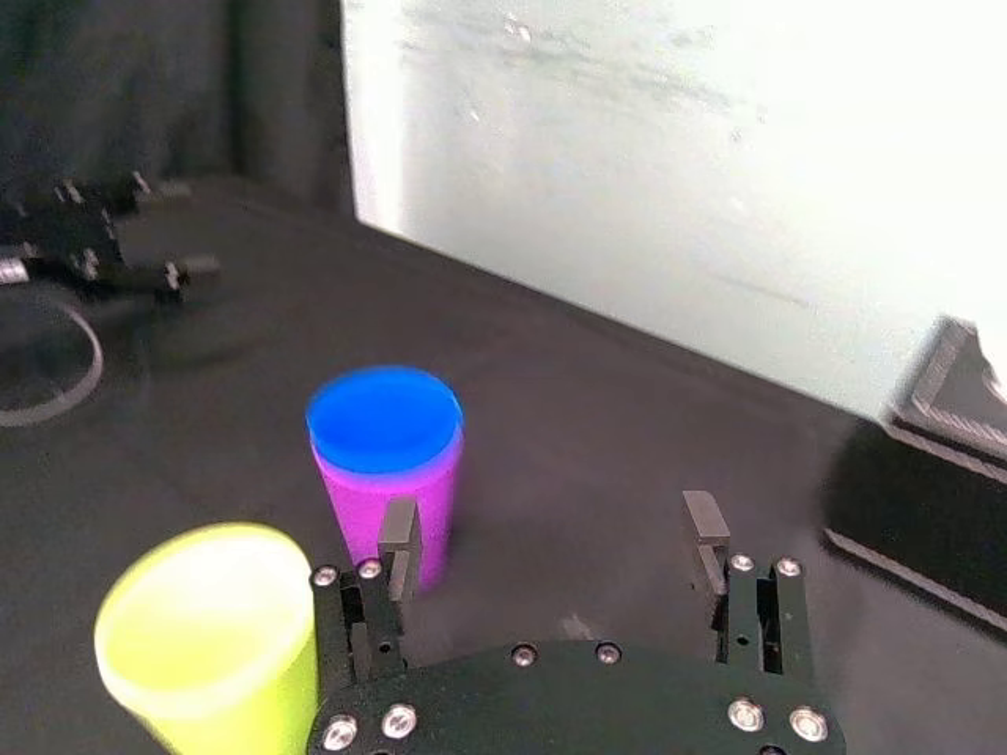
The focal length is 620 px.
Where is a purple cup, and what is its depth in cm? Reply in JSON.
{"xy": [383, 423], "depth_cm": 29.6}
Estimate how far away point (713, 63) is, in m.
0.644
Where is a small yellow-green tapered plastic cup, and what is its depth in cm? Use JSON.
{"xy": [205, 629], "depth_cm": 22.1}
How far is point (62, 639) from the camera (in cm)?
27.0
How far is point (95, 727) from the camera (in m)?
0.240
